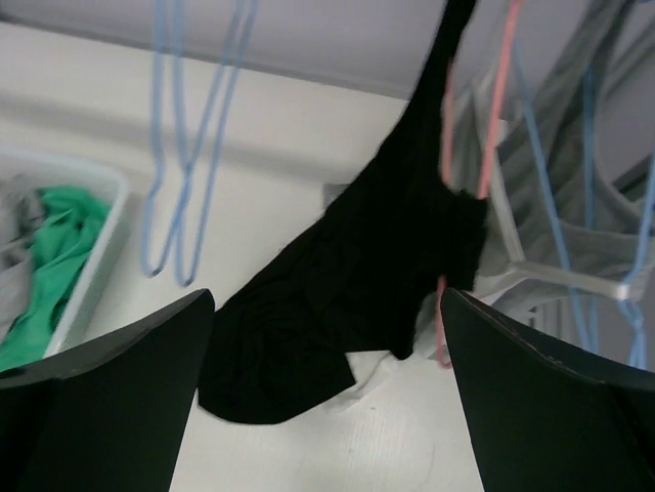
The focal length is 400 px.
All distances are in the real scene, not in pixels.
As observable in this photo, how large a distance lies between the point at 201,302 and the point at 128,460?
56 mm

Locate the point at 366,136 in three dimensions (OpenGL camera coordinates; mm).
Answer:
(65, 195, -683)

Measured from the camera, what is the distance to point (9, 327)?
0.442m

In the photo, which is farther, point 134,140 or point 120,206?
point 134,140

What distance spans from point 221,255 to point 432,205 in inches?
14.59

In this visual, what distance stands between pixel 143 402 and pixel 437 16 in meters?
0.666

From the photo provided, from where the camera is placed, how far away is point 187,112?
0.685m

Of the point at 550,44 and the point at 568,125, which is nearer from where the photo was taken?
the point at 568,125

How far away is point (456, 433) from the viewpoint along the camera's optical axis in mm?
523

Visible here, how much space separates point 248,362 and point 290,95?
0.461 m

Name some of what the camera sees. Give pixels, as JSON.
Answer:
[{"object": "pink hanger", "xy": [495, 104]}]

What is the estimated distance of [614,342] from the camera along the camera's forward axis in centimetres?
48.8

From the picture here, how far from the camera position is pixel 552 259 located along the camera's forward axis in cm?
31.8

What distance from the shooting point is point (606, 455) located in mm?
62

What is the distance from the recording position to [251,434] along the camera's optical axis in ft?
1.673

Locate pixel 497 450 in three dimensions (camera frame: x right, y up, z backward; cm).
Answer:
(4.3, -5.1, -10.1)

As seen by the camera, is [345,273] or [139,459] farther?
[345,273]

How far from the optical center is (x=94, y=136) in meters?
0.658
